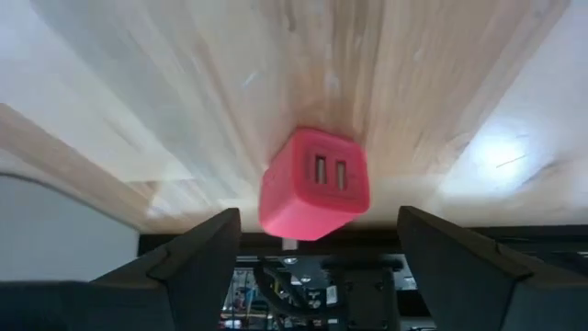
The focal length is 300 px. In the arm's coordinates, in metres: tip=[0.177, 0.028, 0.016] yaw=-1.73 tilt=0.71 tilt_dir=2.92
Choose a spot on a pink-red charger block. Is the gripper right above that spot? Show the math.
Pink-red charger block: pixel (315, 184)
Going straight down, the gripper lands at: (323, 214)
Gap right in the image ≈ -0.003 m
Gap up in the image ≈ 0.009 m
Image right, in the arm's axes = (cos(yaw), sin(yaw)) = (cos(-1.73), sin(-1.73)) = (-0.159, -0.987)
Image up, in the arm's axes = (-sin(yaw), cos(yaw)) = (0.987, -0.159)
Move = gap right × image right + gap up × image up = -0.003 × (-0.159, -0.987) + 0.009 × (0.987, -0.159) = (0.009, 0.002) m
Goal = tip + move = (0.177, 0.028) + (0.009, 0.002) = (0.186, 0.030) m
Length of the move = √(0.009² + 0.002²) = 0.009 m
Lined up (within 0.02 m)? 0.009 < 0.02, so yes
